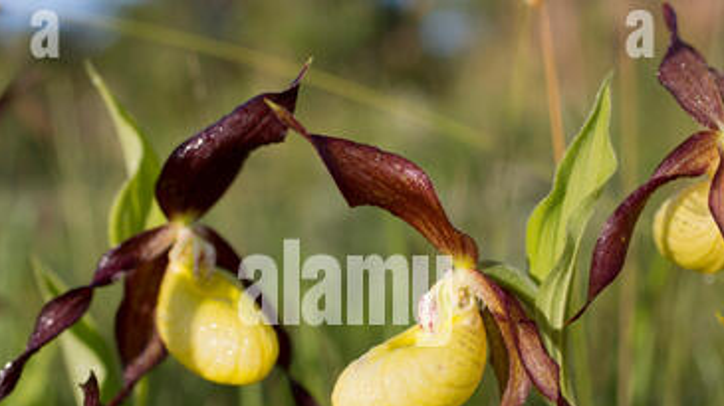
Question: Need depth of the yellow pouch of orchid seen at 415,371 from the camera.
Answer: 242 millimetres

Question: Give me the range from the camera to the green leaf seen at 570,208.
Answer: 227 millimetres

